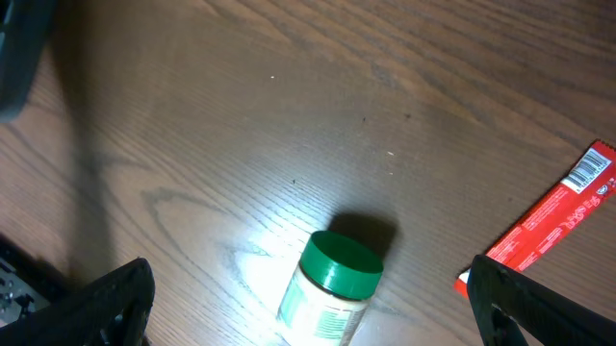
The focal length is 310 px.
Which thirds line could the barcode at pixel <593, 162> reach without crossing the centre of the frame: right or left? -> Right
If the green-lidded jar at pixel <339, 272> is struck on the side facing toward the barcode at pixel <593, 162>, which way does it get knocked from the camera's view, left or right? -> Left
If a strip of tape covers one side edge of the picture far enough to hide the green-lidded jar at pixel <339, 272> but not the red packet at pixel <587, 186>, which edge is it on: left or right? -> Left
